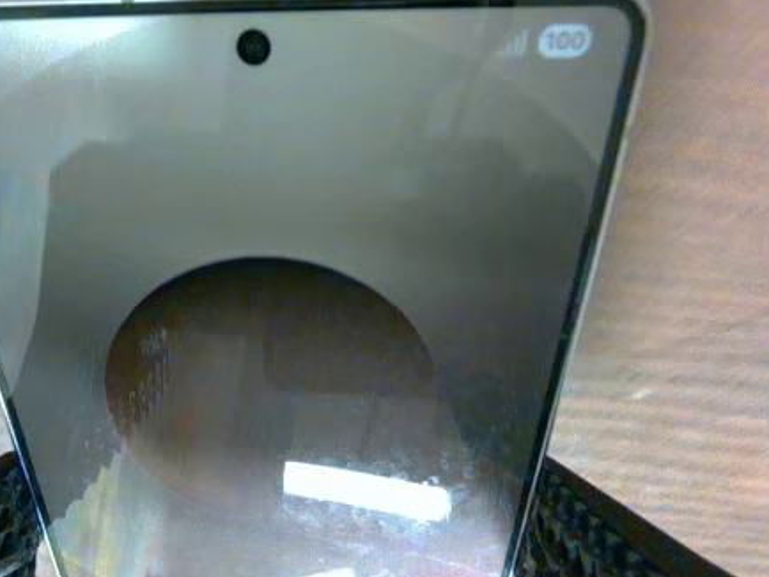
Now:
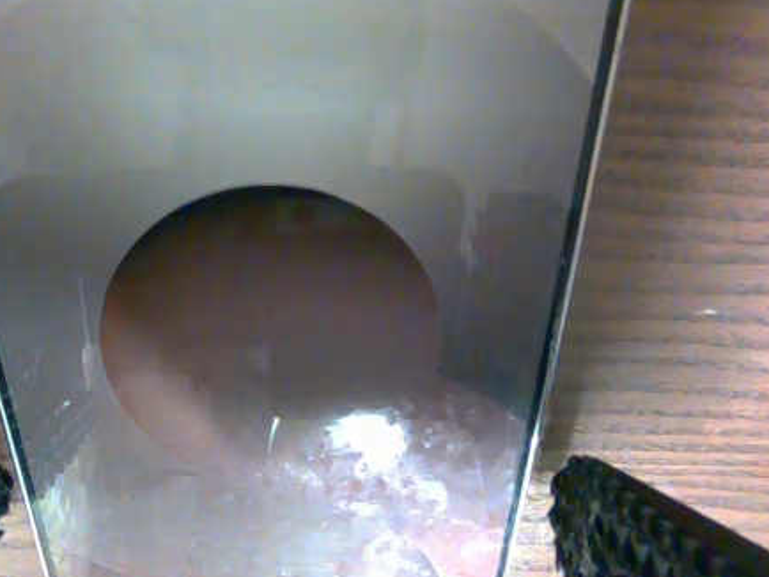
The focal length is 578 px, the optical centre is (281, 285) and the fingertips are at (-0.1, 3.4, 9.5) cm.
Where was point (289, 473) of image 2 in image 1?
[288, 514]
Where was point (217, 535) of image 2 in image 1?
[220, 563]
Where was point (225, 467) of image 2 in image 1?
[228, 506]
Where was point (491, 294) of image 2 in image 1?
[487, 362]
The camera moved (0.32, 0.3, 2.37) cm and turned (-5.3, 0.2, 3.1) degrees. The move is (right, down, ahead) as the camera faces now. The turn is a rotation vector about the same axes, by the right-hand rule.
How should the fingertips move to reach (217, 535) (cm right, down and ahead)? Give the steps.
Match in image 1: (220, 563)
Lens distortion: small
Corrected for the turn = (220, 563) rotated by (5.3, -0.2, -3.1) degrees = (234, 503)
Shift in y = 503 - 535 = -32 px
Pixels from centre = 503 - 285 = 218 px
Depth = (focal length * move down - pixels from centre * move ahead) / shift = (578 * 0.3 - 218 * 2.37) / (-32) = (173.4 - 516.66) / (-32) = -343.26 / (-32) = 10.7 cm
Right of the camera = (x - centre x) * depth / focal length = (217 - 281) * 10.7 / 578 = -1.2 cm
Down from the camera = (y - centre y) * depth / focal length = (535 - 285) * 10.7 / 578 = 4.6 cm
From the fingertips = (right, down, depth) - fingertips = (-1.2, 4.6, 10.7) - (-0.1, 3.4, 9.5) = (-1.1, 1.2, 1.2) cm
Between the fingers? maybe
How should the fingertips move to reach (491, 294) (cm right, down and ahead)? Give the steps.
Match in image 1: (487, 362)
Lens distortion: small
Corrected for the turn = (487, 362) rotated by (5.3, -0.2, -3.1) degrees = (486, 297)
Shift in x = 486 - 491 = -5 px, too small to triangulate
Depth by eye ~ 8.5 cm
Right of the camera = (x - centre x) * depth / focal length = (491 - 281) * 8.5 / 578 = 3.1 cm
Down from the camera = (y - centre y) * depth / focal length = (294 - 285) * 8.5 / 578 = 0.1 cm
From the fingertips = (right, down, depth) - fingertips = (3.1, 0.1, 8.5) - (-0.1, 3.4, 9.5) = (3.2, -3.3, -1.0) cm
Between the fingers? no
